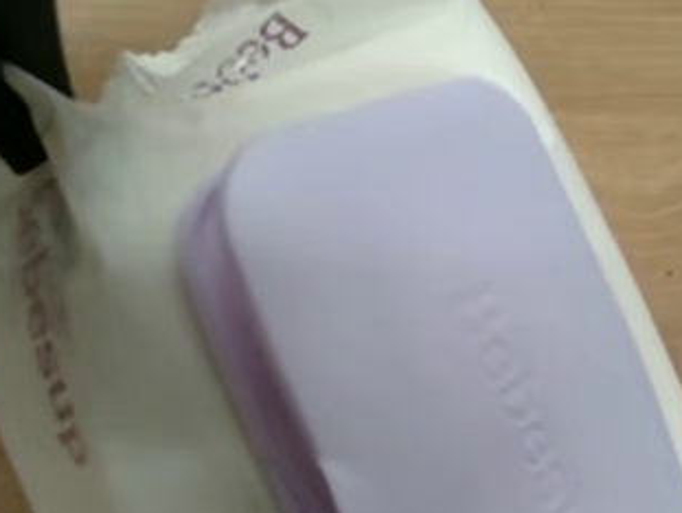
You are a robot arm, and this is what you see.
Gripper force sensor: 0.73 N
- Can you tell me which is farther away, point (x=31, y=345) or point (x=257, y=329)?
- Point (x=31, y=345).
- From this vantage point, how far off is the pack seen at (x=101, y=393)? Answer in inches.
- 4.9 inches.
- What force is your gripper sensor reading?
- My gripper force sensor reads 0.73 N.
- If I'm looking through this camera, how far away is point (x=205, y=180)? Answer in inches.
- 4.8 inches.
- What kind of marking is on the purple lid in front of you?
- Raised, embossed lettering
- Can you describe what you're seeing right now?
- I see a whitish plastic pack with a light purple lid and printed lettering, lying on a wooden surface, with something black at the upper left edge.
- What depth does the camera see point (x=305, y=413) at? Answer in inches.
- 4.4 inches.
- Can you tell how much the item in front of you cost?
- No, I can't tell its price from the picture.
